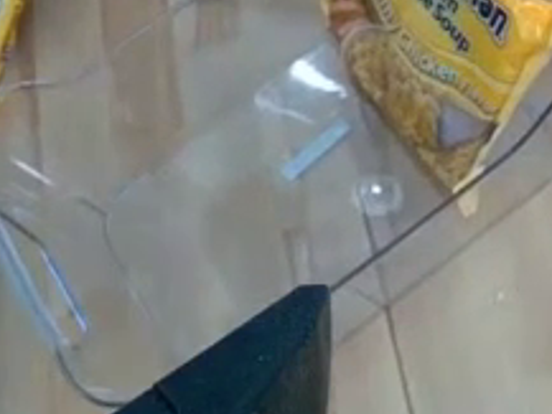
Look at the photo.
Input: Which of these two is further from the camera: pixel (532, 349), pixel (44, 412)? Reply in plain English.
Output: My answer is pixel (44, 412).
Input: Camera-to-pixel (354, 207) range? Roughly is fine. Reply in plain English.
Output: Somewhere near 17 inches.
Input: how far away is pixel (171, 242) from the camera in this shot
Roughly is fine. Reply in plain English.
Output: I'd say 18 inches.
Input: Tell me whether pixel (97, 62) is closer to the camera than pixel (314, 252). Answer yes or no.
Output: No.
